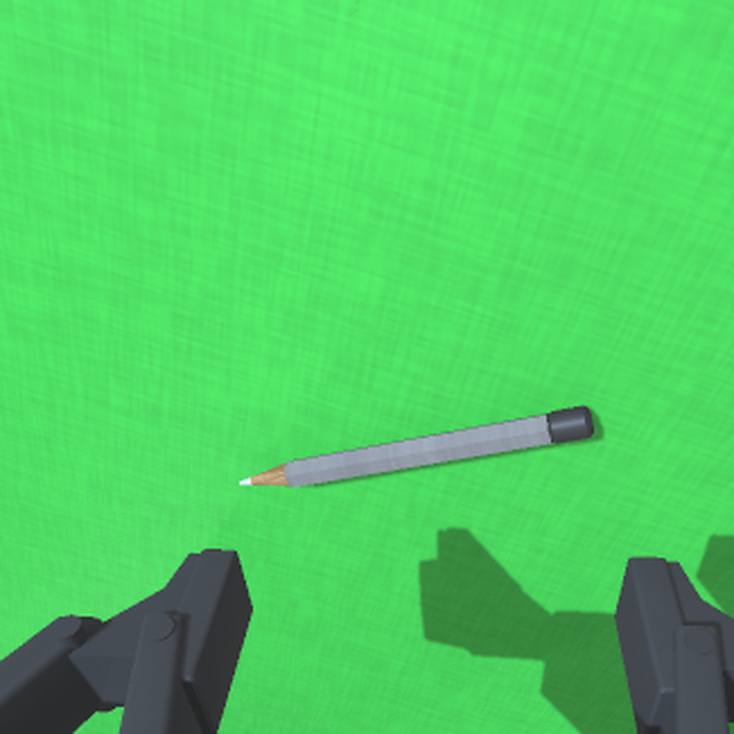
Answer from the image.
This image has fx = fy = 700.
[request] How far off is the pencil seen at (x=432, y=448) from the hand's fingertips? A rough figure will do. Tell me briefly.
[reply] About 56 millimetres straight-line.
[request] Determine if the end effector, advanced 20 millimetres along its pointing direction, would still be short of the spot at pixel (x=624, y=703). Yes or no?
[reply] yes
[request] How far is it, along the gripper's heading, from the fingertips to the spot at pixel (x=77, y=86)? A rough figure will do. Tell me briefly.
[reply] 73 millimetres or so.
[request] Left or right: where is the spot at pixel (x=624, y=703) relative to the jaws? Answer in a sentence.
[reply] That's right.
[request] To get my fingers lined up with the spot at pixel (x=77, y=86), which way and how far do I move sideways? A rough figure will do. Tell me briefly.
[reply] From here, 77 millimetres left.
